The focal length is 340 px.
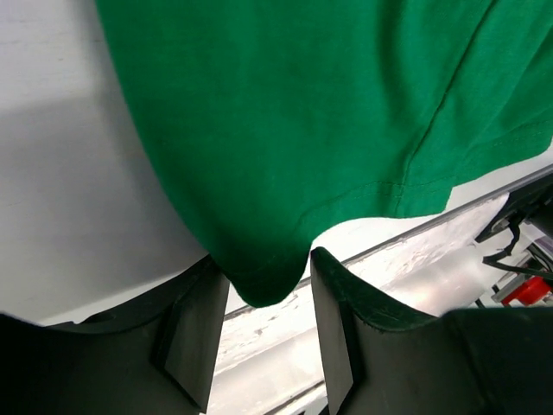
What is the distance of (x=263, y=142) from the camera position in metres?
0.106

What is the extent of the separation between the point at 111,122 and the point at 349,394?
8.5cm

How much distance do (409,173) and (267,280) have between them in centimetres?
7.8

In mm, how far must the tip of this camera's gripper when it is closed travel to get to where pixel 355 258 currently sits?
110

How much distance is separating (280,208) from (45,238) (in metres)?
0.076

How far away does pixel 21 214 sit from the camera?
8.8 centimetres

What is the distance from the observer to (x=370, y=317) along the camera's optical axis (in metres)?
0.069

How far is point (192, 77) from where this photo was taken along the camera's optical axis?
0.081 metres

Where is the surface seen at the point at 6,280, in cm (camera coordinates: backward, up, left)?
(-10.0, -2.0, 8.1)

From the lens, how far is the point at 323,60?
0.307ft

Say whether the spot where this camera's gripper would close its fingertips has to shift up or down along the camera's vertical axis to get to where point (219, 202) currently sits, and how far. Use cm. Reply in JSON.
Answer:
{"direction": "up", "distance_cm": 1.9}

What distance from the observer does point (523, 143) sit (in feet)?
0.571

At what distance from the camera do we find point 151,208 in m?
0.110

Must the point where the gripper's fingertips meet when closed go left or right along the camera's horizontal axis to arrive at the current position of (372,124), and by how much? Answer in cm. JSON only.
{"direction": "right", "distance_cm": 4.0}

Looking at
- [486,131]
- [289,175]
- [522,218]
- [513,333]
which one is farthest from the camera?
[522,218]

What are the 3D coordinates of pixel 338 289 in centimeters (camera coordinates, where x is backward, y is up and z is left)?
(-9.2, -2.1, -1.6)

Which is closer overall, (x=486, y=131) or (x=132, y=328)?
(x=132, y=328)

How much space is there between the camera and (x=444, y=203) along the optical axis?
0.171 m

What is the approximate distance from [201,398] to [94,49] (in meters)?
0.107

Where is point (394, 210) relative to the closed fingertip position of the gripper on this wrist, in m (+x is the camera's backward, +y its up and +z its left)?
(-0.010, 0.017, -0.061)

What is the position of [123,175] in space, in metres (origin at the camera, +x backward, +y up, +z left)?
(-0.095, 0.011, 0.044)

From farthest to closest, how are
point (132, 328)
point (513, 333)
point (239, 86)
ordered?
point (239, 86) > point (132, 328) > point (513, 333)

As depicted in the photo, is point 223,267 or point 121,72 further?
point 223,267

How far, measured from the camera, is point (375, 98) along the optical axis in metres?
0.112

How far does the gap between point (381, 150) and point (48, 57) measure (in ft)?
0.362

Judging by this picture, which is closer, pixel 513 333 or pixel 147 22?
pixel 513 333

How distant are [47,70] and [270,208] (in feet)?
0.253
